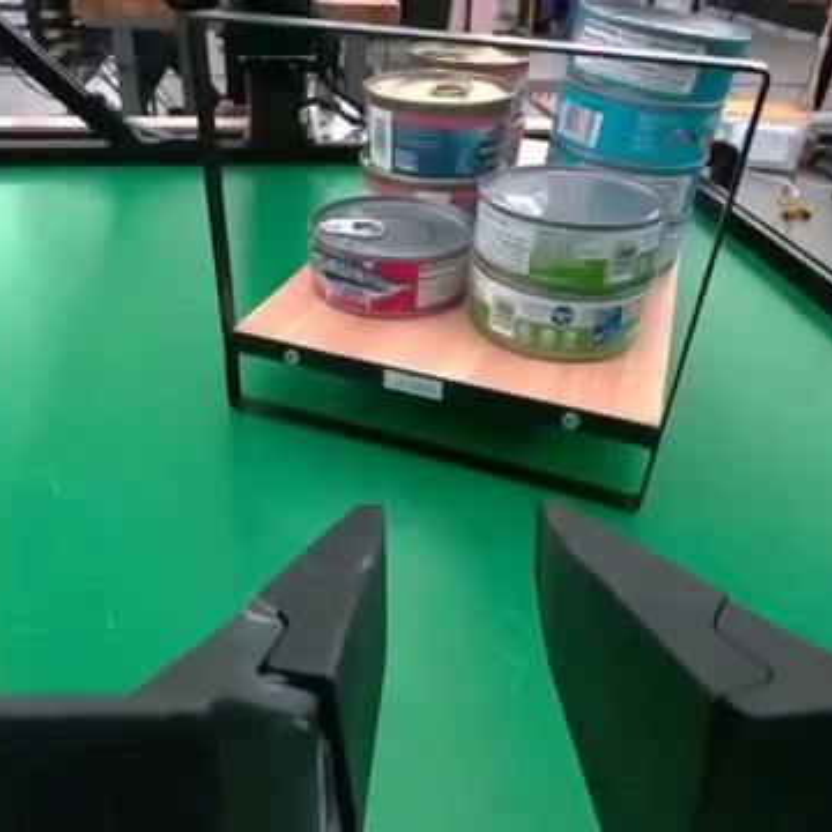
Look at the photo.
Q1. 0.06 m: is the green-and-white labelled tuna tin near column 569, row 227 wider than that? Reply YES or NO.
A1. YES

